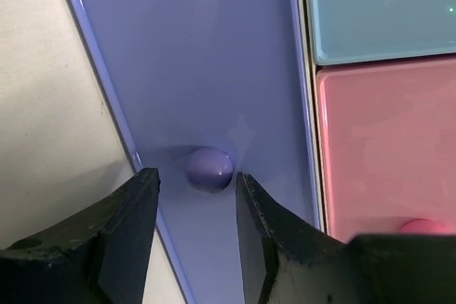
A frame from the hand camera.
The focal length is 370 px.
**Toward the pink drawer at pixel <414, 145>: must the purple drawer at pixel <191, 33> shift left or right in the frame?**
Right.

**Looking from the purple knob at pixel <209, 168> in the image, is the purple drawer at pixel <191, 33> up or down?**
Up.

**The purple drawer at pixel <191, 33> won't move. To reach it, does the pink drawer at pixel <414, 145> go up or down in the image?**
Up.

